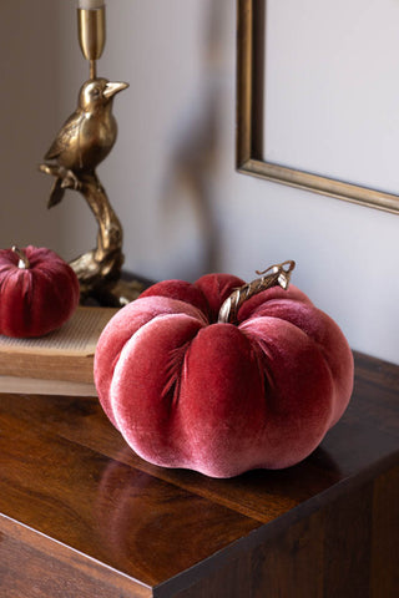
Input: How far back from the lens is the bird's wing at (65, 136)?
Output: 123.5 centimeters
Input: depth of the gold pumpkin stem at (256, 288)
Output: 97.5 centimeters
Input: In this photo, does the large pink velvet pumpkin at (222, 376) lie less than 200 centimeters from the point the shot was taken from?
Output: yes
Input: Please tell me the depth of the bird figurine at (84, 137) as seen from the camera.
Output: 122.7 centimeters
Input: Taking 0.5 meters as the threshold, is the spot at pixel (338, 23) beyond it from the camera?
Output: yes
